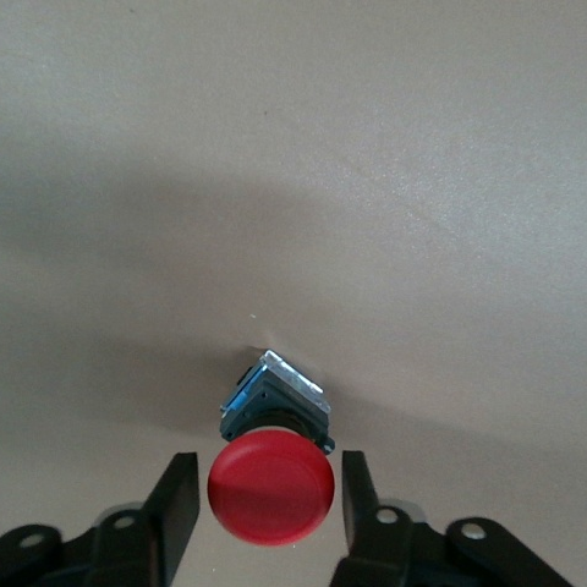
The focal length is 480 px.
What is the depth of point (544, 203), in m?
0.199
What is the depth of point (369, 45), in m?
0.184
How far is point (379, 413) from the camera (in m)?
0.217
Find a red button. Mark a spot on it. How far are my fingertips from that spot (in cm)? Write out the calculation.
Where the fingertips would meet: at (270, 478), depth ~ 16.4 cm
Red button: at (269, 479), depth ~ 13.9 cm
Ahead = object depth - fingertip depth = 13.9 - 16.4 = -2.5 cm
Right of the fingertips ~ 0.1 cm
Down from the fingertips ~ -0.9 cm
Total distance = sqrt(ahead**2 + right**2 + down**2) = sqrt((-2.5)**2 + 0.1**2 + (-0.9)**2) = 2.7 cm
